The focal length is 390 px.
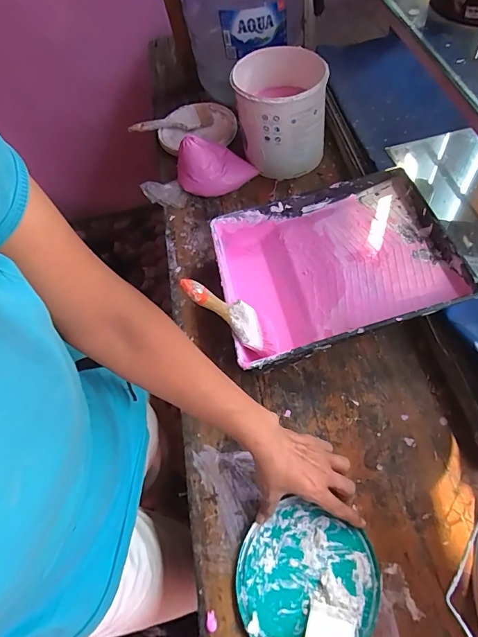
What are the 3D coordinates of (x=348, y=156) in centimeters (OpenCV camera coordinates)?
(23.7, -34.8, 76.6)

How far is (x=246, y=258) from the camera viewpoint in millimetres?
696

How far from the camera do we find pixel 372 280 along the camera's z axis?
0.581 metres

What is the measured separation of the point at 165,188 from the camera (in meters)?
0.801

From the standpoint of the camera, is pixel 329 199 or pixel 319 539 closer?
pixel 319 539

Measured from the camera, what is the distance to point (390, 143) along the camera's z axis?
0.730 metres

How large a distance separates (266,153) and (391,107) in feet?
1.114

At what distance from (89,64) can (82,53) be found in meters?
0.036

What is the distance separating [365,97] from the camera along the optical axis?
0.876 m

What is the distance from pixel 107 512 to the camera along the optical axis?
1.583 ft

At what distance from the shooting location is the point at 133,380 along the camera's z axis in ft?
1.310

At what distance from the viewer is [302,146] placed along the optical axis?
2.343 ft

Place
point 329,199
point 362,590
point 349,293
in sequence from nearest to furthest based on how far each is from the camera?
point 362,590, point 349,293, point 329,199

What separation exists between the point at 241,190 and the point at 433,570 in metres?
0.685

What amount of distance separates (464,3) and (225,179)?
1.638 feet

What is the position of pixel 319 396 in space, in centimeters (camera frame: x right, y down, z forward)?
(12.4, 10.9, 57.5)

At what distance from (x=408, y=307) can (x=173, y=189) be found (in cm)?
52.9

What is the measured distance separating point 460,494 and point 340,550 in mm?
166

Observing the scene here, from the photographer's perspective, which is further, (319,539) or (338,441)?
(338,441)

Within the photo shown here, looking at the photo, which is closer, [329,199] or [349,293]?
[349,293]

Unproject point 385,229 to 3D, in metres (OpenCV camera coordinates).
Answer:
(0.250, -0.153, 0.612)

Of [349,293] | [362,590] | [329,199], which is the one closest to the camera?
[362,590]

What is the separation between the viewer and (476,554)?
33.2 centimetres
